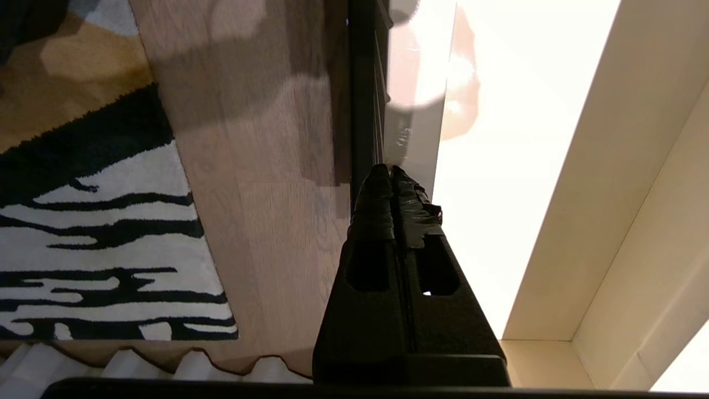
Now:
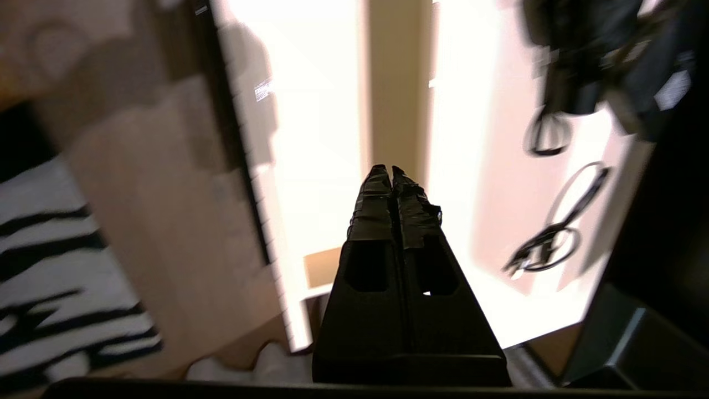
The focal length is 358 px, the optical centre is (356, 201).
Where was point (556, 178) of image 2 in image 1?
out of view
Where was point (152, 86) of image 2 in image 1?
[273, 82]
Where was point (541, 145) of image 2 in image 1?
out of view
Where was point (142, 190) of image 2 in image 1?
[244, 189]
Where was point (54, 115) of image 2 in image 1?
[175, 101]
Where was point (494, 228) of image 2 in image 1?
out of view
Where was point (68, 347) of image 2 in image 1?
[158, 315]
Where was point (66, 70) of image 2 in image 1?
[193, 56]
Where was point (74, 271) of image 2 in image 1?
[171, 251]
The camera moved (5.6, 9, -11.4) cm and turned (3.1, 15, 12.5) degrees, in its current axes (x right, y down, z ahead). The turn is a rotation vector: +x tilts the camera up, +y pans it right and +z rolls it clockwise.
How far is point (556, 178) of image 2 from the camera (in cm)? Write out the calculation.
Match in image 1: out of view, so can't triangulate
Depth by eye ≈ 38.2 cm
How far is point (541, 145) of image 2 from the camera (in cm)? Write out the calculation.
Match in image 1: out of view, so can't triangulate
Depth by eye ≈ 35.2 cm
